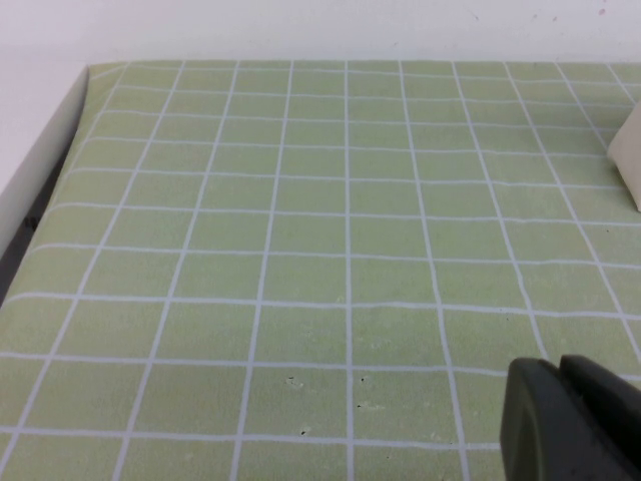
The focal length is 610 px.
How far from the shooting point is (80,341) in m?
0.332

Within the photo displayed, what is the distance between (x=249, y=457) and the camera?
284mm

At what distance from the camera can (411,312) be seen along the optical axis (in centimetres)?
35.7

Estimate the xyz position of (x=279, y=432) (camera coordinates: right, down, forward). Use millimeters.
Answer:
(-18, 86, 294)

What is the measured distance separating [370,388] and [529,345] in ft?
0.319

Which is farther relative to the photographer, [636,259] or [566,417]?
[636,259]

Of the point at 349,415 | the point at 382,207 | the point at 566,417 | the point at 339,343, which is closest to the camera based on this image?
the point at 566,417

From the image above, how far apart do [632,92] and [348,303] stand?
41.1 cm

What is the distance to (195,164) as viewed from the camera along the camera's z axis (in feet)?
1.524

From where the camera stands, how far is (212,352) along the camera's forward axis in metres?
0.329

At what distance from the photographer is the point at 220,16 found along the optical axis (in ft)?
1.934

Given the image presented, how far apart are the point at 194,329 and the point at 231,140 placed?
202mm

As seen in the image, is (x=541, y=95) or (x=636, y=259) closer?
(x=636, y=259)

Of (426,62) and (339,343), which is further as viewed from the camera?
(426,62)

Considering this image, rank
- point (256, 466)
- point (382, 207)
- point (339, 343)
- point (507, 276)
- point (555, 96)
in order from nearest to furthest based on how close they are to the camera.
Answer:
point (256, 466)
point (339, 343)
point (507, 276)
point (382, 207)
point (555, 96)

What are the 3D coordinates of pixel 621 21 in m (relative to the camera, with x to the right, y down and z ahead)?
(0.306, -0.234, 0.615)

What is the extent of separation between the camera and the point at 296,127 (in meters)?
0.511

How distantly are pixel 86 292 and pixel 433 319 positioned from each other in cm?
20.3

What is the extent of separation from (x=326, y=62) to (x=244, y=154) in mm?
183

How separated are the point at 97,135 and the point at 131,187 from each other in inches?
3.33

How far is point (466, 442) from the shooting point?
295mm

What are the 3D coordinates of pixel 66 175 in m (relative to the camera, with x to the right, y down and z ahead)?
(-0.185, -0.058, 0.454)

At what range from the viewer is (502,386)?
12.64 inches
